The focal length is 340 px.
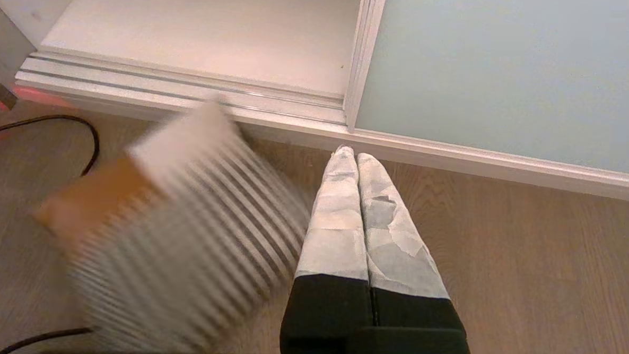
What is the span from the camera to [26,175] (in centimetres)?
78.2

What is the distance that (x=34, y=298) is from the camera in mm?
670

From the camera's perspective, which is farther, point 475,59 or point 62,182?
point 62,182

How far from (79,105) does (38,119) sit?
0.098 metres

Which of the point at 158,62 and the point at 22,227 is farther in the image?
the point at 158,62

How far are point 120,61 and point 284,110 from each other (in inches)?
16.63

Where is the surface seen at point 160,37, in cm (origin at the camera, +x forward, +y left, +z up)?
(87.9, 39.0, 35.4)

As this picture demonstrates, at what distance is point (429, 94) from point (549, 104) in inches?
8.69

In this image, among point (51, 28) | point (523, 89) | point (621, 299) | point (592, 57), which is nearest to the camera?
point (592, 57)

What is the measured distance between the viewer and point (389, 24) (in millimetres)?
527

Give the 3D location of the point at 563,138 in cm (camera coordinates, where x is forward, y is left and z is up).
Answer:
(70.7, -52.8, 8.2)

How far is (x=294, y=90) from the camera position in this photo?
0.829 metres

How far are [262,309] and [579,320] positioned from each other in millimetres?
667

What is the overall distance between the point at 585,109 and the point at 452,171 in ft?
0.964

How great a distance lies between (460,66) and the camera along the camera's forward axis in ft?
1.893

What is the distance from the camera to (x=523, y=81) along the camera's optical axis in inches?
23.13

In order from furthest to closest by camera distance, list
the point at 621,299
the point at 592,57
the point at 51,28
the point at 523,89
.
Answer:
1. the point at 51,28
2. the point at 621,299
3. the point at 523,89
4. the point at 592,57

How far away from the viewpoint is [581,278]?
0.744 m

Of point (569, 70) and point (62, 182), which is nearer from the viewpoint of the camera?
point (569, 70)

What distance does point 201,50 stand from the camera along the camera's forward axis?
0.868 meters

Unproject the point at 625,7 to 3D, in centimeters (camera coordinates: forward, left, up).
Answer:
(45.1, -42.0, 22.9)

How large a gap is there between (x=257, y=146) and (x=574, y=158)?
73.5 centimetres

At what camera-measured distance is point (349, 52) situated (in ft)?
2.890
